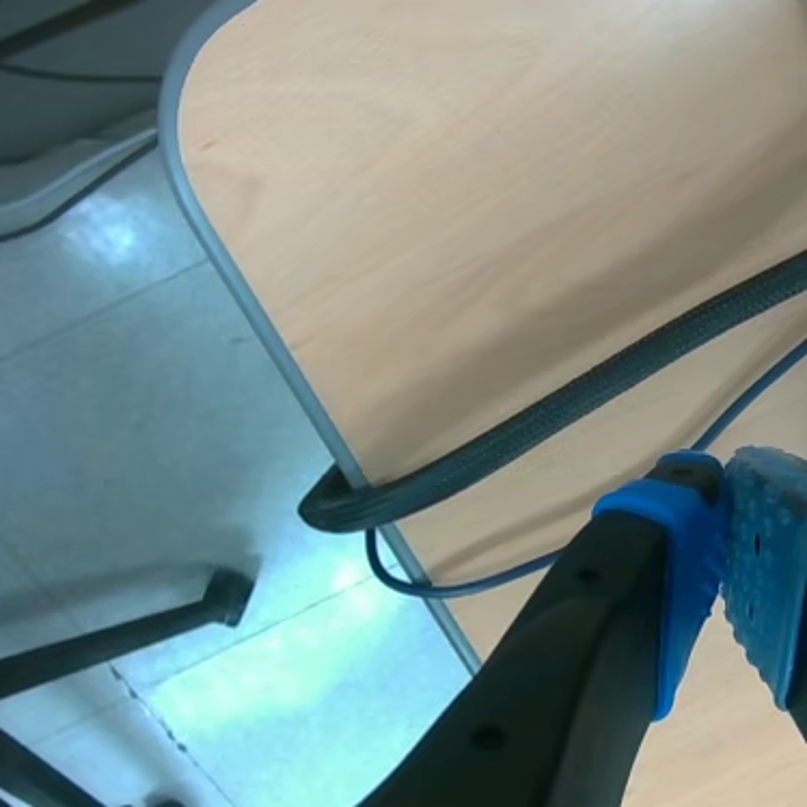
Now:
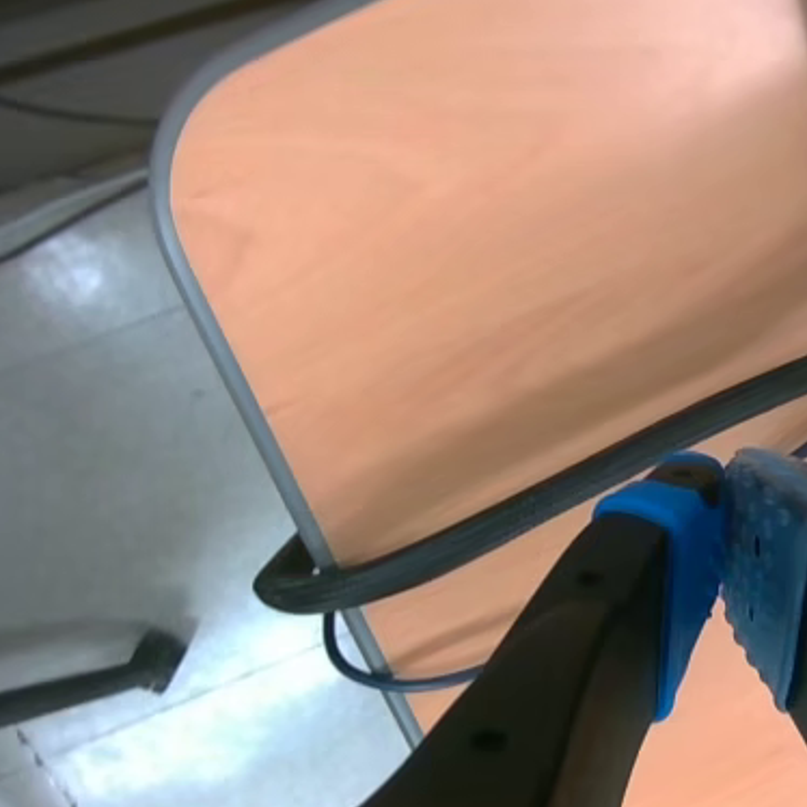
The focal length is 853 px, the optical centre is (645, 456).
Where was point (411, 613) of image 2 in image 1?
[443, 525]
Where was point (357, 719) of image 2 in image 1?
[418, 641]
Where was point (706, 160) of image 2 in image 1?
[686, 69]
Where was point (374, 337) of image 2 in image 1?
[383, 269]
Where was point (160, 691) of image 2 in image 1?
[234, 625]
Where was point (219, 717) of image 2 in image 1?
[290, 646]
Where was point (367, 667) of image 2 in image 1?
[408, 578]
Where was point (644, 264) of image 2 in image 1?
[633, 178]
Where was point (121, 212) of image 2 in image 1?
[142, 169]
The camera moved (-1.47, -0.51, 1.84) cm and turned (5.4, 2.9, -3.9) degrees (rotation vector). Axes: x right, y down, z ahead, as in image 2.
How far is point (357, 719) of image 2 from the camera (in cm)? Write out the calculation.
In image 1: (418, 641)
Lens distortion: small
With the camera's turn undone = (418, 641) rotated by (-5.4, -2.9, 3.9) degrees = (349, 713)
Shift in x = 349 - 357 = -8 px, too small to triangulate
Estimated depth ≈ 119.1 cm
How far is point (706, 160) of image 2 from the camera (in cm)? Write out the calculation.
In image 1: (686, 69)
Lens distortion: small
With the camera's turn undone = (686, 69) rotated by (-5.4, -2.9, 3.9) degrees = (665, 165)
Shift in x = 665 - 706 = -41 px
Pixels from centre = 665 - 645 = 20 px
Depth = (focal length × move right - pixels from centre × move ahead) / shift = (853 × (-1.47) - 20 × 1.84) / (-41) = (-1253.91 - 36.8) / (-41) = -1290.71 / (-41) = 31.5 cm
